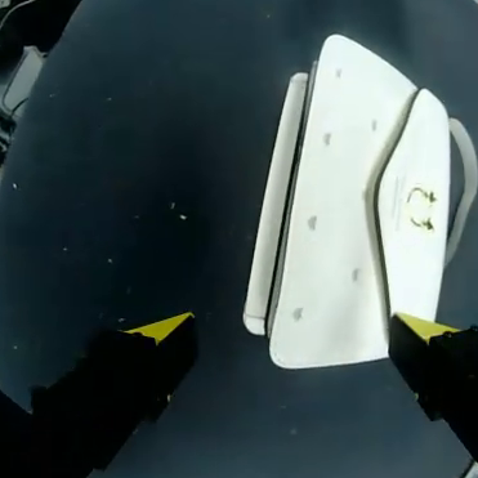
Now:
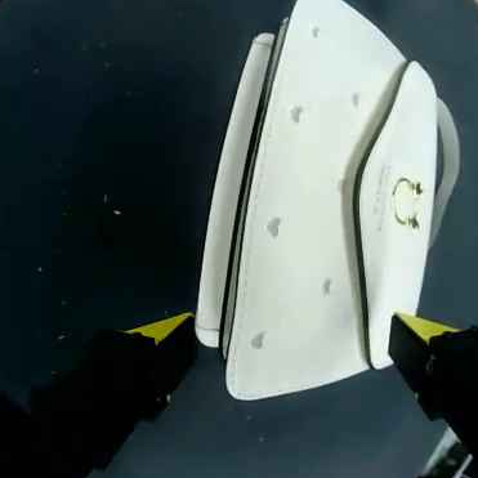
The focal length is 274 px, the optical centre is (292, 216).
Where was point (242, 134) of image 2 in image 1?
[286, 155]
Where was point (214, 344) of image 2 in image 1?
[259, 331]
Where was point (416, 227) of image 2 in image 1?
[431, 229]
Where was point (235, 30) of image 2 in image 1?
[273, 68]
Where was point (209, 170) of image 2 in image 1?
[257, 184]
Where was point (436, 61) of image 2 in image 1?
[452, 84]
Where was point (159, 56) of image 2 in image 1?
[213, 90]
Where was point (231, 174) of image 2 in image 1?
[275, 188]
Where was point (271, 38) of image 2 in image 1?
[305, 76]
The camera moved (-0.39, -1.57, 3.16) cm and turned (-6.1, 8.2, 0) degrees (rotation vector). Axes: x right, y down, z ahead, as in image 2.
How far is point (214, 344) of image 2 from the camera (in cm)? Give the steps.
Same point in image 1: (259, 331)
Lens distortion: too large to triangulate
Estimated depth ≈ 14.7 cm
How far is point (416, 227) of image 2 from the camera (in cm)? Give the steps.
Same point in image 1: (431, 229)
Lens distortion: too large to triangulate
Estimated depth ≈ 14.9 cm
